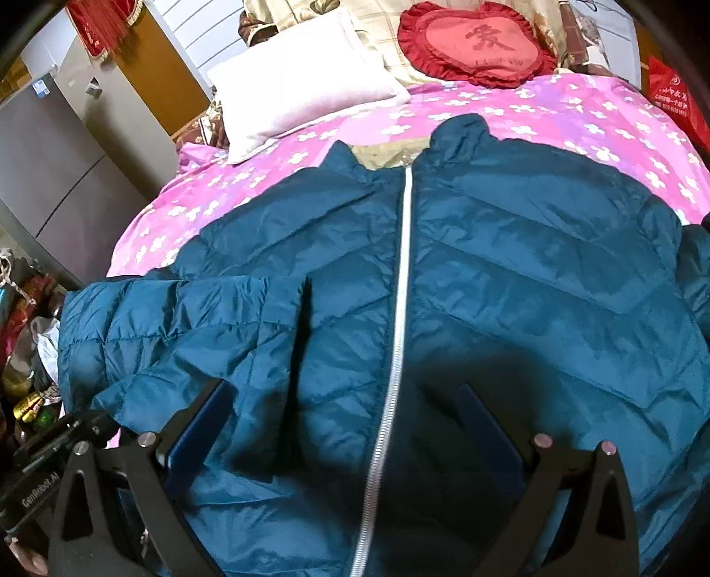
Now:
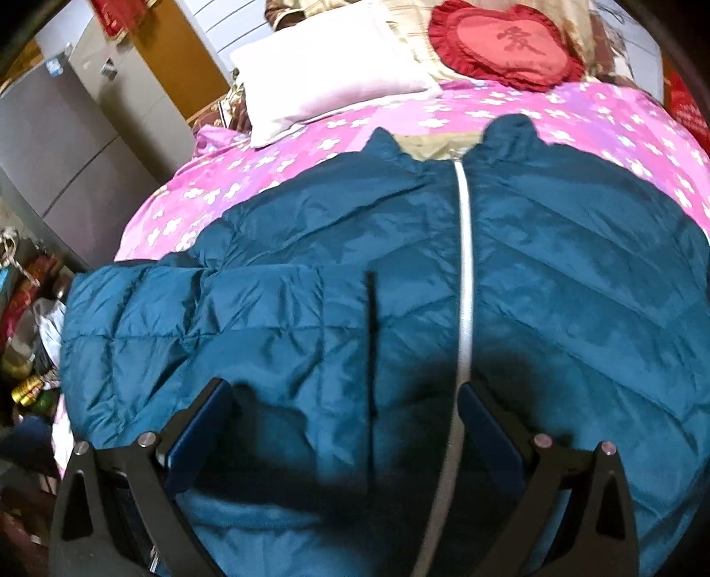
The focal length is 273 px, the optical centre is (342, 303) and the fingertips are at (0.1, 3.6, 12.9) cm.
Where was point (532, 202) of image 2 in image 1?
[474, 200]
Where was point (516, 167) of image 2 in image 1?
[461, 167]
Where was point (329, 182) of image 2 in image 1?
[287, 198]
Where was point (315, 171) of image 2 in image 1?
[278, 187]
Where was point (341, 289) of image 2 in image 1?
[279, 295]
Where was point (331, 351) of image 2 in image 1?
[264, 341]
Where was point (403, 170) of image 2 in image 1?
[354, 181]
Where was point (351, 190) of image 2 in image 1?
[306, 204]
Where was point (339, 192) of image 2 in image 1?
[295, 207]
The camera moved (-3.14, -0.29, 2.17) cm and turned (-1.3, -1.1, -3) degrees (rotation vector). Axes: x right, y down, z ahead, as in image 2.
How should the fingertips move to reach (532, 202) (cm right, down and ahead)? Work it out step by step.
Match in image 1: (474, 200)
Lens distortion: too large to triangulate
Depth by eye ≈ 15.3 cm
Right of the camera ≈ 13.8 cm
Down from the camera ≈ -7.3 cm
Offset = (right, down, depth) - fingertips = (13.8, -7.3, 15.3) - (0.1, 3.6, 12.9) = (13.7, -10.9, 2.4) cm
Between the fingers? no
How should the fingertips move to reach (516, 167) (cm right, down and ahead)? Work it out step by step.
Match in image 1: (461, 167)
Lens distortion: too large to triangulate
Depth by eye ≈ 16.7 cm
Right of the camera ≈ 14.1 cm
Down from the camera ≈ -11.0 cm
Offset = (right, down, depth) - fingertips = (14.1, -11.0, 16.7) - (0.1, 3.6, 12.9) = (14.0, -14.6, 3.8) cm
Between the fingers? no
